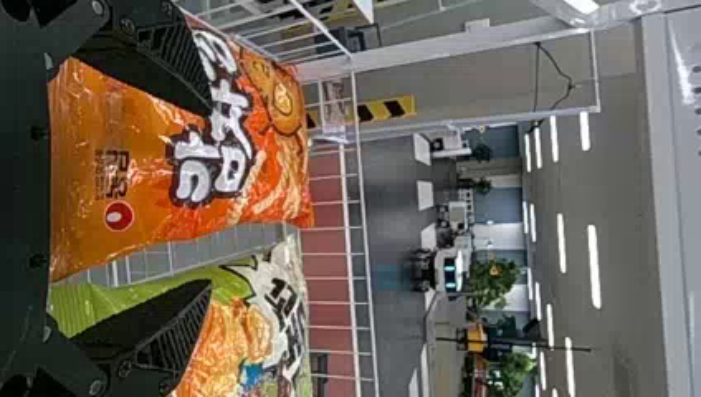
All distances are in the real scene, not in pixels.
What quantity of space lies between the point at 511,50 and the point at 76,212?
2.027 meters

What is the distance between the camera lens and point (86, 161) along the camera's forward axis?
17.0 centimetres

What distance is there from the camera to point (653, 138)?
0.921 feet

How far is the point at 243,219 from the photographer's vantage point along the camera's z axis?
272 millimetres

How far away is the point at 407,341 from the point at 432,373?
157.2 cm

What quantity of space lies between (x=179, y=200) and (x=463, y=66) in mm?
1934

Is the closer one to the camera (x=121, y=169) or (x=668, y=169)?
(x=121, y=169)

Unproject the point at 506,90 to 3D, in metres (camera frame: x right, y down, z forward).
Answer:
(0.798, -0.547, 1.823)

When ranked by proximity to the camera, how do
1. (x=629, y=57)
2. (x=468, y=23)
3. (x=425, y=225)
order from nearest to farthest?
(x=629, y=57), (x=468, y=23), (x=425, y=225)

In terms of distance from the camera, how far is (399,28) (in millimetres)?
1983

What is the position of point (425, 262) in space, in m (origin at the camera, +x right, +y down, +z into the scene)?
(1.201, 1.044, 5.741)

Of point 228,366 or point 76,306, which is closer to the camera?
point 76,306

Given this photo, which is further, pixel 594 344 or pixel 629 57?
pixel 594 344

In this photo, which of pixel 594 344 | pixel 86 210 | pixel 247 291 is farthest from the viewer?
pixel 594 344

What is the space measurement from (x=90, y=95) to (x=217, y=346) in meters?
0.162

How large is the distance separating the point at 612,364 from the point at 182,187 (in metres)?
6.358

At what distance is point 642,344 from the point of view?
396.4cm

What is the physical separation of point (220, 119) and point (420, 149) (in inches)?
301.62

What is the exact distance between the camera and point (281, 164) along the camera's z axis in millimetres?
297

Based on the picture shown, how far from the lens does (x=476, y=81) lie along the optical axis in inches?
73.50

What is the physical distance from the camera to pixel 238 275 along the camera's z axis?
278 millimetres

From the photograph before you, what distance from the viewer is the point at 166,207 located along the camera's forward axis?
20.7cm

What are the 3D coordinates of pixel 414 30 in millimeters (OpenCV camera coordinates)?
(348, -913, 1955)
